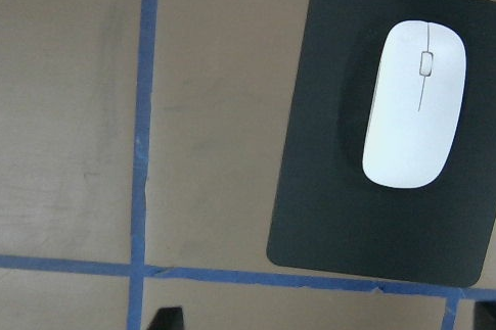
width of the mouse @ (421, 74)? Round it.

About 6 centimeters.

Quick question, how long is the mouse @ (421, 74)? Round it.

About 11 centimeters.

